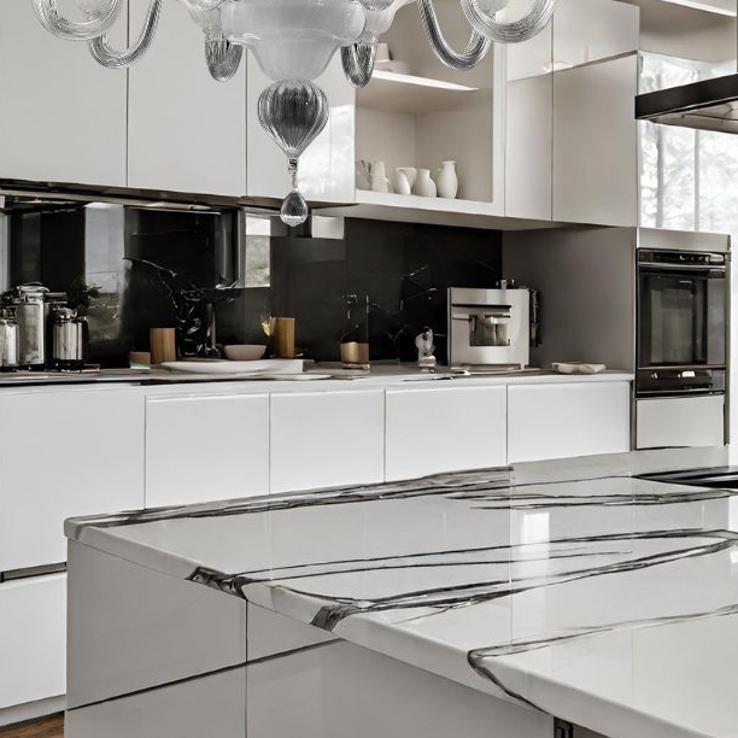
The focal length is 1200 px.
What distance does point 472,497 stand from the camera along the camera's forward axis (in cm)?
178

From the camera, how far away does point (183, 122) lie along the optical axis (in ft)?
13.0

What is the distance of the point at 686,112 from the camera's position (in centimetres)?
303

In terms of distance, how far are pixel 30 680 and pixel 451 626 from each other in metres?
2.74

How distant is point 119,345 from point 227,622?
3107mm

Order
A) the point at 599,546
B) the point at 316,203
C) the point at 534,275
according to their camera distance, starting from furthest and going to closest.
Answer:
the point at 534,275, the point at 316,203, the point at 599,546

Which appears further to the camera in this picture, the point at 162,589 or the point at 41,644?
the point at 41,644

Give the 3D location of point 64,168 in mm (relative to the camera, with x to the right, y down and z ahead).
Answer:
(-924, -615, 3732)

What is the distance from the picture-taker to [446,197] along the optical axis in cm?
481

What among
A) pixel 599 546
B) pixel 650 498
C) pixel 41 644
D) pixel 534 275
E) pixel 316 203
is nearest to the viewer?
pixel 599 546

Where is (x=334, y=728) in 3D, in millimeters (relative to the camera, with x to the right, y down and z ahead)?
(-32, 348, 1191)

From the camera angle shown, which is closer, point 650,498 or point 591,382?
point 650,498

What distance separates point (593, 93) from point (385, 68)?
0.92 m

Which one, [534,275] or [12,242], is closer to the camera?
[12,242]

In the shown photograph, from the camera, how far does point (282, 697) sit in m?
1.26

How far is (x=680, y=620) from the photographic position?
41.9 inches

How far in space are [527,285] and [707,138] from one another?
1.04m

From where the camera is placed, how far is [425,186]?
4.75 m

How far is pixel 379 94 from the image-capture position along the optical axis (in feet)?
16.0

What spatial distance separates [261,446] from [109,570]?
233cm

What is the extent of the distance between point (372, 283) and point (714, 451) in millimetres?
2847

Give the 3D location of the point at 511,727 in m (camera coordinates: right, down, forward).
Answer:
(0.12, 0.29, 0.99)

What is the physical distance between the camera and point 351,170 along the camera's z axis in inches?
172
